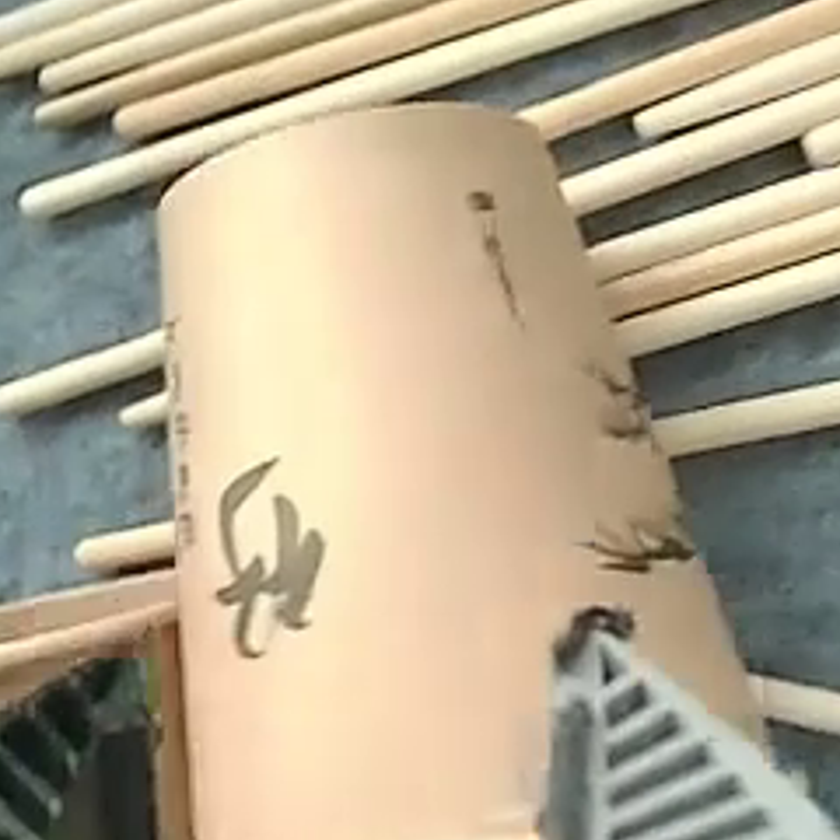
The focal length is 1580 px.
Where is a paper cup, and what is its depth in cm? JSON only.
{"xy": [379, 505], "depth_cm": 17.4}
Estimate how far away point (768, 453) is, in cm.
21.7
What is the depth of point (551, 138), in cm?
23.0
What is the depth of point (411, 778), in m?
0.162
